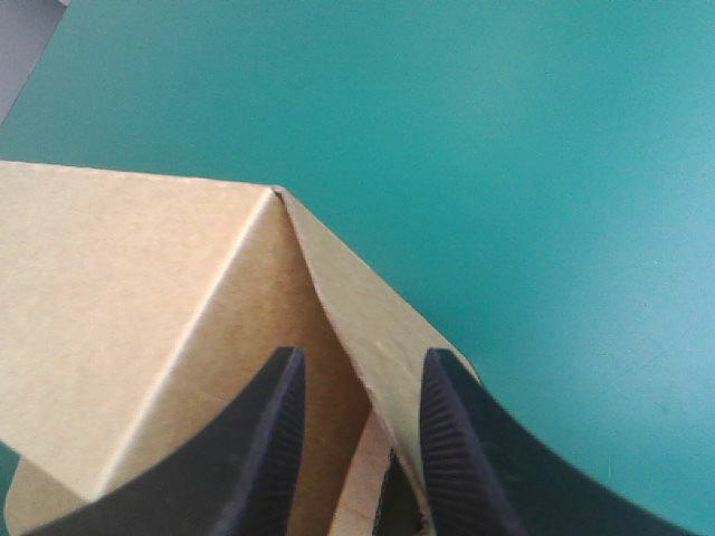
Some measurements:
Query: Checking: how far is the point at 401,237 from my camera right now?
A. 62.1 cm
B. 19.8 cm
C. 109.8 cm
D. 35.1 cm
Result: D.
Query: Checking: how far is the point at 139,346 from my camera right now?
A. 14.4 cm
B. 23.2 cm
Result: A.
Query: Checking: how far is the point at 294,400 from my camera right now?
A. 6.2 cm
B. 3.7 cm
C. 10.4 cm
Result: C.
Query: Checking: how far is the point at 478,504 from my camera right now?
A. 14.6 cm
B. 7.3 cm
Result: B.
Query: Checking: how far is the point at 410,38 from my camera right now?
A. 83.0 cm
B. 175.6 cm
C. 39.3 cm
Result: C.
